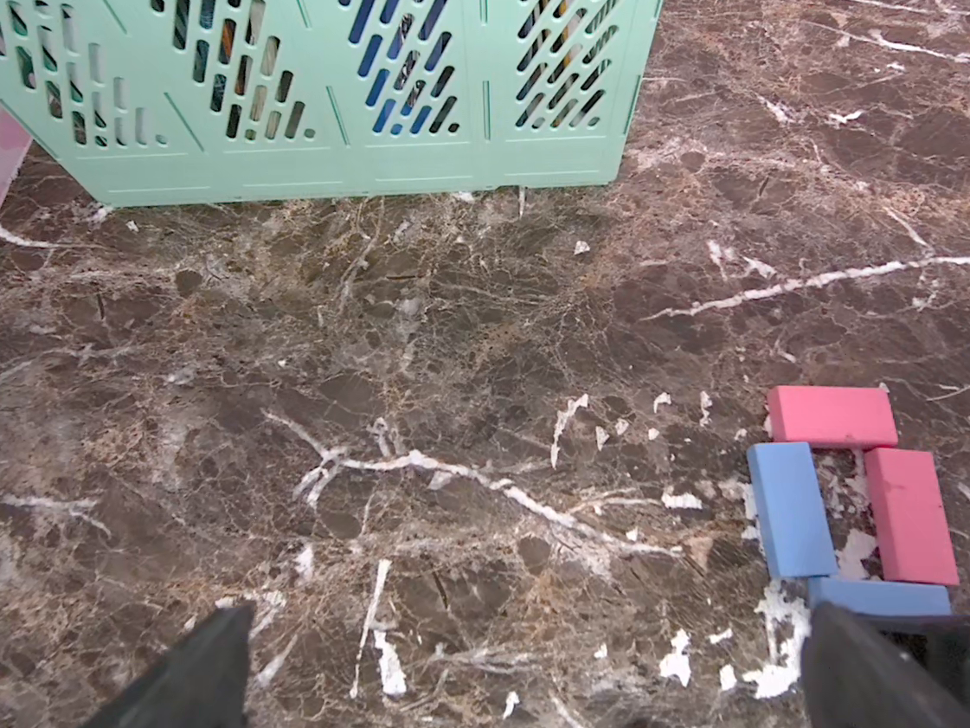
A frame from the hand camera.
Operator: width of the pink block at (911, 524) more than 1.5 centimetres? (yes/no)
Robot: Yes
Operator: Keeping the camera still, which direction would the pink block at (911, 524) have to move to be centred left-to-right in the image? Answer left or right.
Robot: Left
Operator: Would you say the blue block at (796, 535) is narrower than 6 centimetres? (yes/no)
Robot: Yes
